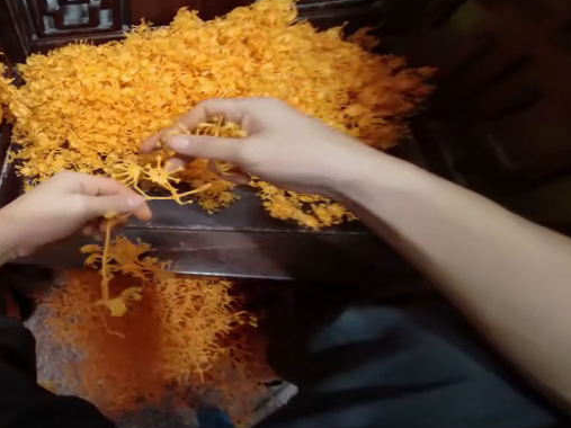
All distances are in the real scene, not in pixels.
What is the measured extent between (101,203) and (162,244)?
22.1 cm

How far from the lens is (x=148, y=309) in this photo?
1.762 ft

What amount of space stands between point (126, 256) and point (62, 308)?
341 mm

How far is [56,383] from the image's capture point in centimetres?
59.3

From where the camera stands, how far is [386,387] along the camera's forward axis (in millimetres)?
359

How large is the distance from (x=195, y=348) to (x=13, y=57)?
678 mm

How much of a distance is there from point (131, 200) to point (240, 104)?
0.121 m

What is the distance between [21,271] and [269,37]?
0.625 meters

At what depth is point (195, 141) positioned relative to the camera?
0.918ft

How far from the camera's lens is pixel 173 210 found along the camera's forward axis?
0.575m

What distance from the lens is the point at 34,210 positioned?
197 millimetres

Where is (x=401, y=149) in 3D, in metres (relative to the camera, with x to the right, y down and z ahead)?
(0.127, -0.109, 0.614)

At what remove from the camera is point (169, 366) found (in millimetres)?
569

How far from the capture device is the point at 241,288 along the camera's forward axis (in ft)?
2.145

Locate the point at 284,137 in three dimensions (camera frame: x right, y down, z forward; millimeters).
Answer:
(1, -66, 276)

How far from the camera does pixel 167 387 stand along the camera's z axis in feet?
1.959

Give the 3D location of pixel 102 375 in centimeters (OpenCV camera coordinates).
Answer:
(-27.3, 38.0, 58.7)
